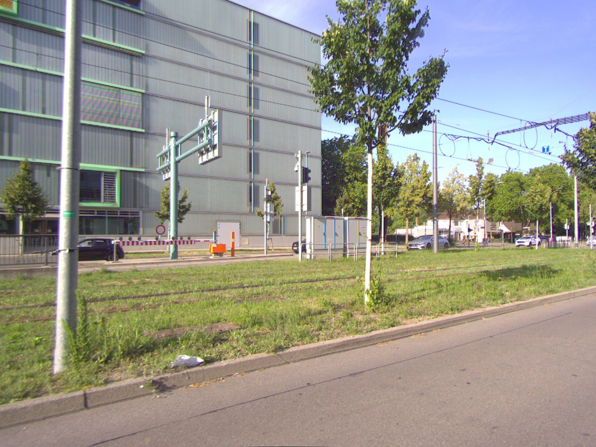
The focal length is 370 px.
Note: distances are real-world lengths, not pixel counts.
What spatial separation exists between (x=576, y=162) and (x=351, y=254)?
1069 centimetres

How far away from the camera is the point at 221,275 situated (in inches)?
433

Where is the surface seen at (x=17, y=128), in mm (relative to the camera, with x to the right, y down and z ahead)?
(-22532, -7316, 28878)

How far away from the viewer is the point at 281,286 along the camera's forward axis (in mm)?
9564

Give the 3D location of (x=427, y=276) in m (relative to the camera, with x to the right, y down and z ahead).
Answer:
(4.20, 1.65, 12.06)

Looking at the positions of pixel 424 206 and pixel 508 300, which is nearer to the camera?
pixel 508 300

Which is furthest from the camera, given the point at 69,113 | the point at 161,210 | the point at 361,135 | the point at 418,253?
the point at 161,210

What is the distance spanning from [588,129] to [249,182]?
31682mm

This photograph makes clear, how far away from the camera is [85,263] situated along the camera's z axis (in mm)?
18318

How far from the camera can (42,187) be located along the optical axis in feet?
97.6

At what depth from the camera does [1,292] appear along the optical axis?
825 centimetres

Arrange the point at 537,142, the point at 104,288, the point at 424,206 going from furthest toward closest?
the point at 424,206, the point at 537,142, the point at 104,288

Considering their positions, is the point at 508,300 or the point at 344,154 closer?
the point at 508,300

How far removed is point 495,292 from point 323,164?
43.7m

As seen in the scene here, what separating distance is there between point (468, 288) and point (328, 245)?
10084 millimetres

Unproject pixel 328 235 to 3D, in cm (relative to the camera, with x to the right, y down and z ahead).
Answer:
(163, 60, 1977)

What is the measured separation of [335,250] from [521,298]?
1291 cm

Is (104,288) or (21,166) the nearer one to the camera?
(104,288)

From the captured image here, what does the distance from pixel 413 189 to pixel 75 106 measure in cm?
5014

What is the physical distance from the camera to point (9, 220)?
28.5 meters

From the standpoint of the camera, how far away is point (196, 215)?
123 feet

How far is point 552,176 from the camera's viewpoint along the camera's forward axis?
7671 cm

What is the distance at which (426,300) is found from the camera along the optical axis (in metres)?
7.15
